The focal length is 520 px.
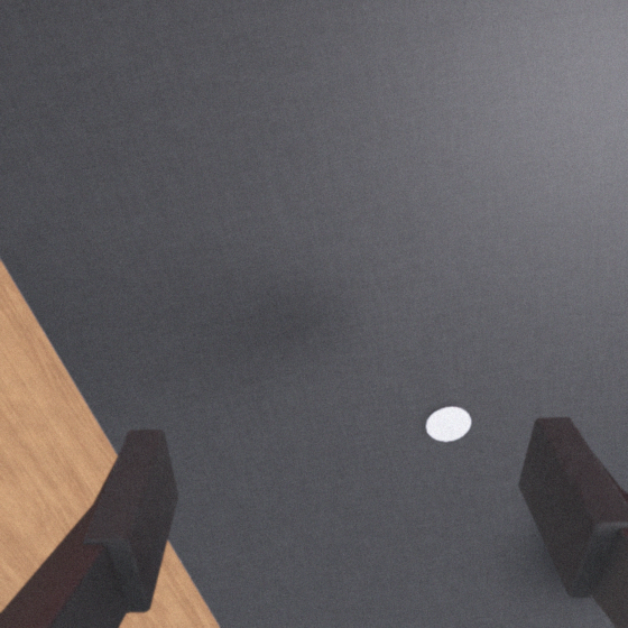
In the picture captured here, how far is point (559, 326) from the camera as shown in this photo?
0.742 feet

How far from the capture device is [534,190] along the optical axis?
196mm

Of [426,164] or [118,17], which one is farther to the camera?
[426,164]

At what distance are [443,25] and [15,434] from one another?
1591 mm

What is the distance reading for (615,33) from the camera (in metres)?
0.170

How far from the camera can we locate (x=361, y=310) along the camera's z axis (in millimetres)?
221

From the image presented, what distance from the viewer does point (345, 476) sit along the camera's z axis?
0.888ft

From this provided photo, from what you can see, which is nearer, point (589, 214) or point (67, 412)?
point (589, 214)

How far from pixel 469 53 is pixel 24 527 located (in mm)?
1897

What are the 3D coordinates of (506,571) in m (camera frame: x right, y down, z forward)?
(0.116, 0.155, 0.312)

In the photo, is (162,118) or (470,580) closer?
(162,118)

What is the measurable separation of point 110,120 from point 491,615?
35.6cm

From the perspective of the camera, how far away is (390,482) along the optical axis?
27.3cm

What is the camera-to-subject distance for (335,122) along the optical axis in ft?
0.602

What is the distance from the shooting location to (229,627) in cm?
33.9

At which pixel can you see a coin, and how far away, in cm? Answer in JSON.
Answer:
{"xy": [448, 423], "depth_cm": 25.1}

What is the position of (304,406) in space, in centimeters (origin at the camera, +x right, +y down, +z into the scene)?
(-0.5, 4.4, 24.7)

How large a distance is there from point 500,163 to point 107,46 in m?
0.142
